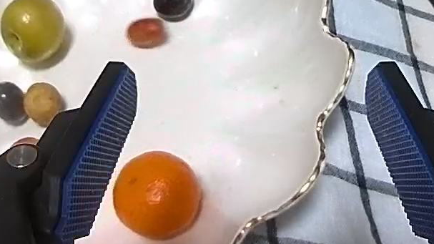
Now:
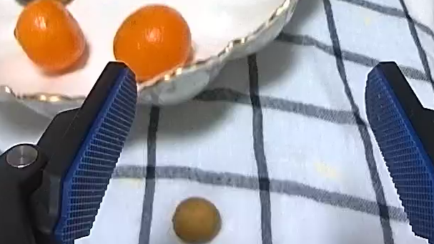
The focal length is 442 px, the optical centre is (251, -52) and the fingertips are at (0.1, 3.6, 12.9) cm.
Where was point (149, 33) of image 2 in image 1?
[150, 192]
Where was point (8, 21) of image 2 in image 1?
out of view
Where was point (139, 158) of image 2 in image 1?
out of view
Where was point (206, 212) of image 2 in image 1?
out of view
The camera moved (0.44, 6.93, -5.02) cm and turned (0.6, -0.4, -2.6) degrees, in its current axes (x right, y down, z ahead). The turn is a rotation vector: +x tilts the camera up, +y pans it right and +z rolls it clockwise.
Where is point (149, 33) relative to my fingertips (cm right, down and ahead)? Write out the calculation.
Match in image 1: (150, 192)
Lens distortion: too large to triangulate
Depth by eye ≈ 22.7 cm
Right of the camera ≈ -5.4 cm
Down from the camera ≈ 4.5 cm
From the fingertips = (right, down, depth) − fingertips = (-5.4, 4.5, 22.7) − (0.1, 3.6, 12.9) = (-5.5, 0.9, 9.8) cm
Between the fingers? no
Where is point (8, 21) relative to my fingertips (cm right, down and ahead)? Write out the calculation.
Match in image 1: out of view, so can't triangulate
Depth by eye ≈ 28.1 cm
Right of the camera ≈ -17.4 cm
Down from the camera ≈ 5.2 cm
From the fingertips = (right, down, depth) − fingertips = (-17.4, 5.2, 28.1) − (0.1, 3.6, 12.9) = (-17.5, 1.6, 15.2) cm
Between the fingers? no
